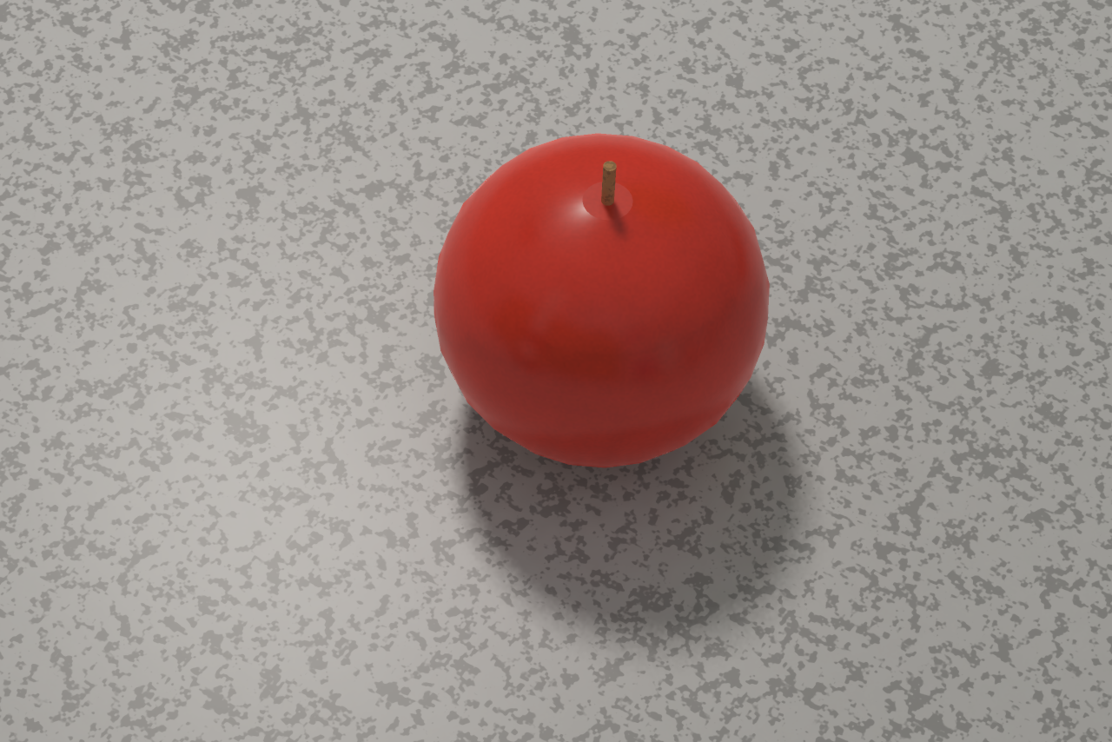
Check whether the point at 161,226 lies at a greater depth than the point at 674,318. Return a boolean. true
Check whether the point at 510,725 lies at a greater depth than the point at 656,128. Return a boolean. false
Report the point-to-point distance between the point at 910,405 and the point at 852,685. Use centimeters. 7.0 centimeters
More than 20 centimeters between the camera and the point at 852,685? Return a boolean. true
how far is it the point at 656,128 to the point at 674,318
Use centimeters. 11.0 centimeters
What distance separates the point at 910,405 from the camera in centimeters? 54.0 centimeters
